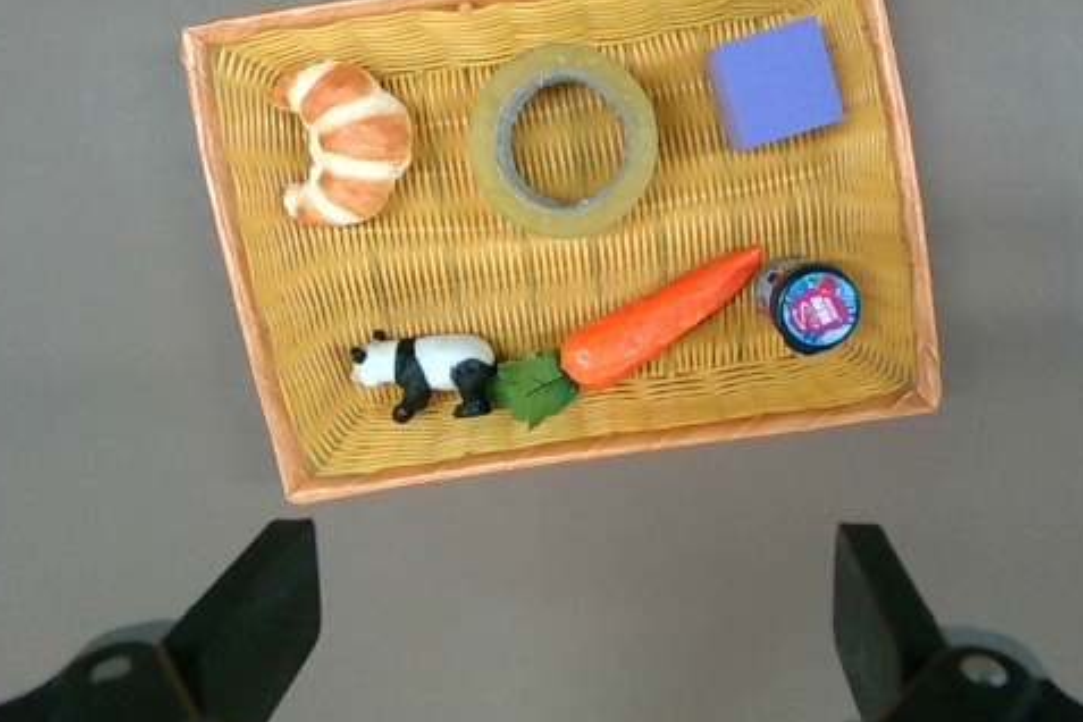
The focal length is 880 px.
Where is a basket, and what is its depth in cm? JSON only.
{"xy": [439, 262], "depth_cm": 56.4}
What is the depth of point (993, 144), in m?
0.57
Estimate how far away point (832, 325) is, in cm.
48.7
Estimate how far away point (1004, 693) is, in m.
0.10
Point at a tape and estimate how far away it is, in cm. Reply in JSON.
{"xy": [550, 64], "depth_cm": 50.2}
